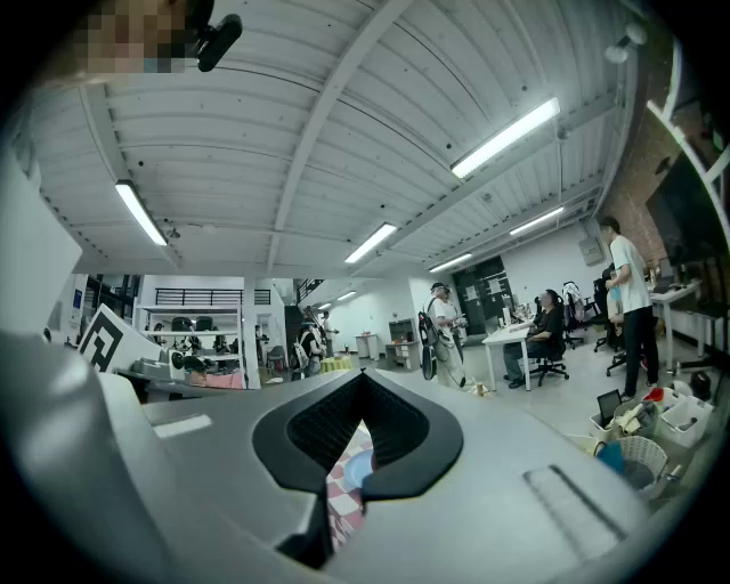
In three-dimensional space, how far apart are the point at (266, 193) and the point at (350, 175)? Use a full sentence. Between the point at (266, 193) and the point at (350, 175), the distance is 101 centimeters.
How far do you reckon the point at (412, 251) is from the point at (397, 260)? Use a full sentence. The point at (412, 251) and the point at (397, 260) are 54 centimeters apart.
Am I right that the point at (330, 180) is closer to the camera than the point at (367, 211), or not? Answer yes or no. yes
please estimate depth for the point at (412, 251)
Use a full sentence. The distance from the camera to the point at (412, 251) is 410 centimeters.
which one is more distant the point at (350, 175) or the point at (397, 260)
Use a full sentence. Of the point at (350, 175) and the point at (397, 260), the camera is farther from the point at (397, 260).
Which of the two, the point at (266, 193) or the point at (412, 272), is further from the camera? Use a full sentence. Ranking the point at (266, 193) and the point at (412, 272) by depth, the farther comes out as the point at (412, 272).
